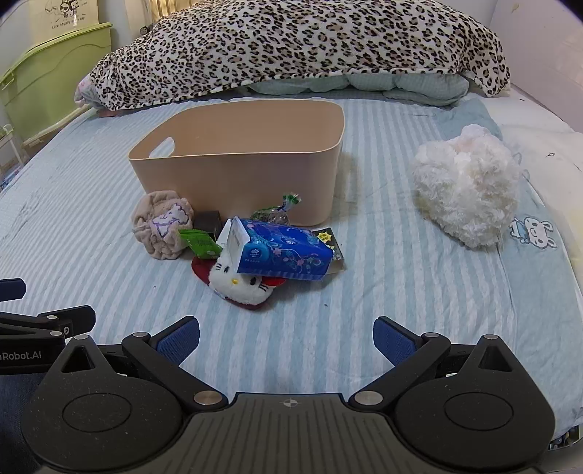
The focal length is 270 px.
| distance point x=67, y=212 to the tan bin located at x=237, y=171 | 17.1 inches |
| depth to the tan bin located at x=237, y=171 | 11.5 inches |
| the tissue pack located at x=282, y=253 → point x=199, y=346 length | 5.2 inches |
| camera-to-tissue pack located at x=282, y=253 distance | 9.8 inches |
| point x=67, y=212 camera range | 16.8 inches |
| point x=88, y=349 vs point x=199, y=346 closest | point x=88, y=349 |
